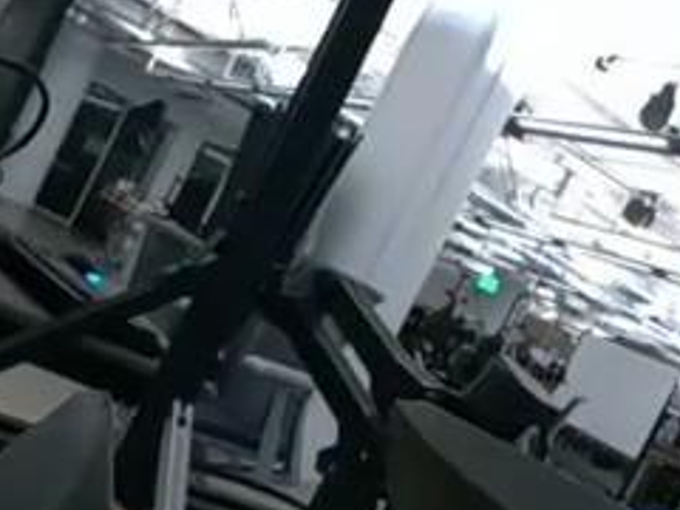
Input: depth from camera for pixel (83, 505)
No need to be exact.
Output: about 8 cm
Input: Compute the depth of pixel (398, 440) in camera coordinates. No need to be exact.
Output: about 10 cm
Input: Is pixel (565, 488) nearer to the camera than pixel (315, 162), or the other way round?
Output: pixel (565, 488)
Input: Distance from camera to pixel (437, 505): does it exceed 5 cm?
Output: yep
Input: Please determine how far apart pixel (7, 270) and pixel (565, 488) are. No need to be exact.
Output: about 98 cm
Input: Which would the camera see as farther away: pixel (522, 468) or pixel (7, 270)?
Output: pixel (7, 270)
